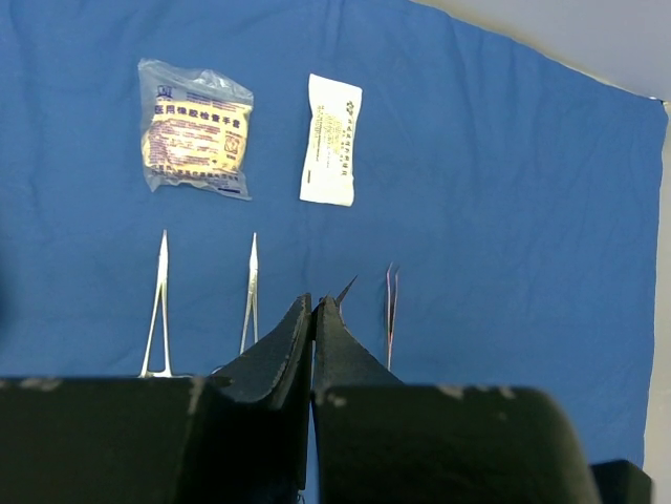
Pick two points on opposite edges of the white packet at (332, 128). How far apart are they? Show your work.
Physical size ≈ 12.6 cm
Edges: (326, 203), (336, 81)
Size in the image = √((336 − 326)² + (203 − 81)²) = 122 px
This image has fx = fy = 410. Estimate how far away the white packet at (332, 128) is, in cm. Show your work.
Depth = focal length × physical size / size in the image = 410 × 12.6 / 122 = 42.3 cm
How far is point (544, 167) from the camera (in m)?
0.54
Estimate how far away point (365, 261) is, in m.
0.44
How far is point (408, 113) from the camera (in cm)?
45.6
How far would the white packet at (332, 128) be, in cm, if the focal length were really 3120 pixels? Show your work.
Depth = focal length × physical size / size in the image = 3120 × 12.6 / 122 = 322.2 cm
